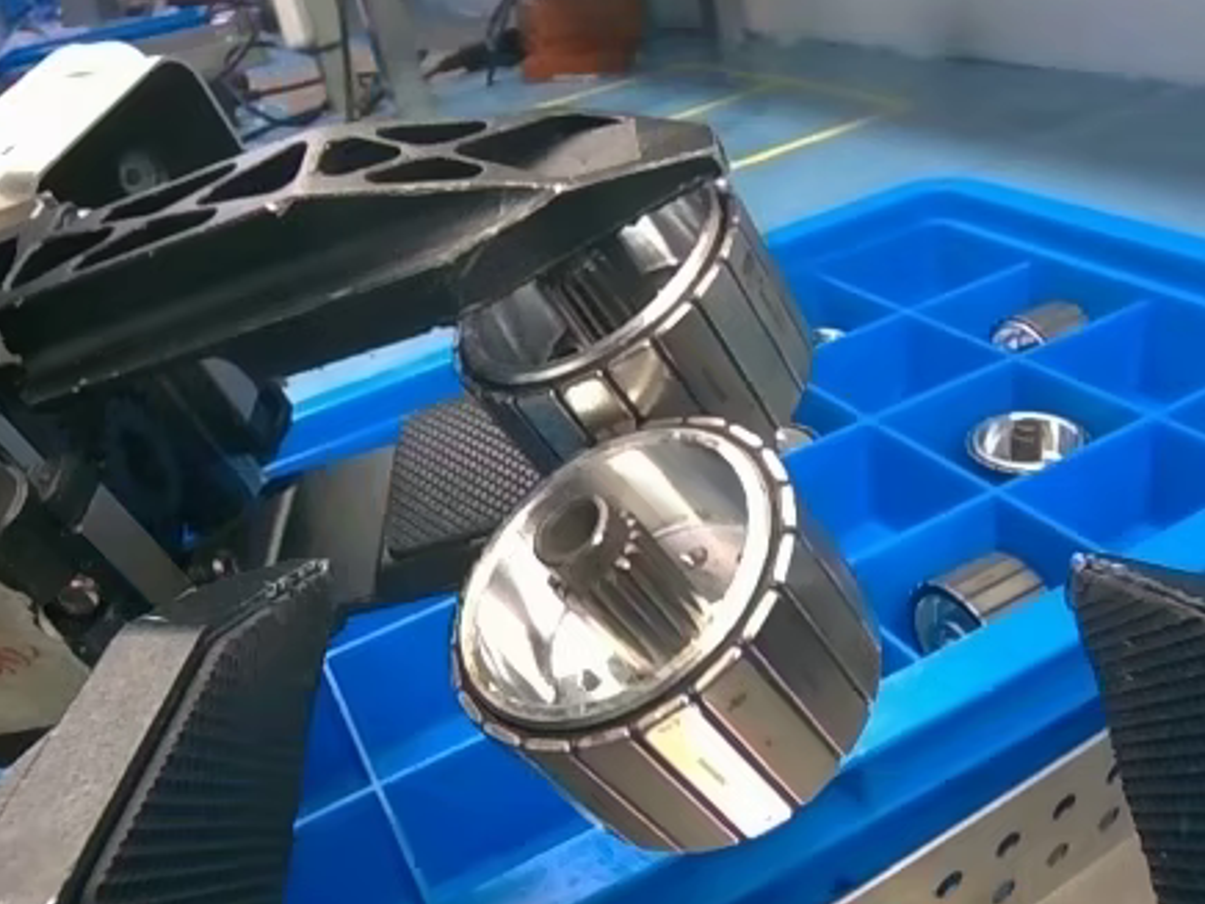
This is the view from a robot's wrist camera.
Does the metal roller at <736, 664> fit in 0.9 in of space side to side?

No

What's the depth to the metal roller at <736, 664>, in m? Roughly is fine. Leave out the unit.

0.09

